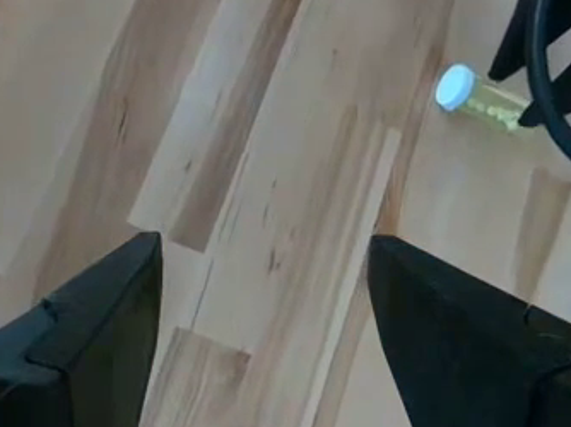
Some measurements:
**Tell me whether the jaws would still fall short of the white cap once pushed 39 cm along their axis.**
no

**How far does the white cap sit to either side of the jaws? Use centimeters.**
right by 12.8

